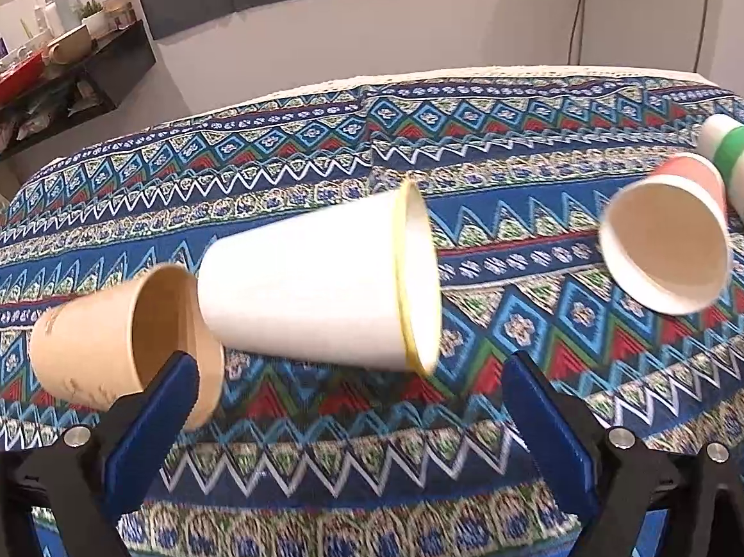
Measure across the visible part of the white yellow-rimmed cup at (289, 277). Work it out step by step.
Real span: about 10.9 cm
Edge pixels: (198, 277), (438, 277)
Span in the image = 438 - 198 = 240 px
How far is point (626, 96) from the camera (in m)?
0.320
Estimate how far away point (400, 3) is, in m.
0.886
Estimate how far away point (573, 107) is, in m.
0.319
